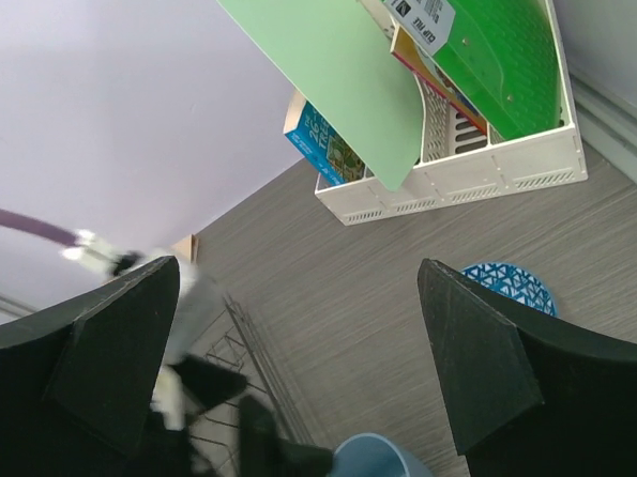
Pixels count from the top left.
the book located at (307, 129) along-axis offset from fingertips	337 mm
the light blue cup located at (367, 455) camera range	372 mm
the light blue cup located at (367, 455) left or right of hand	right
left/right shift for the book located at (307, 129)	right 6 mm
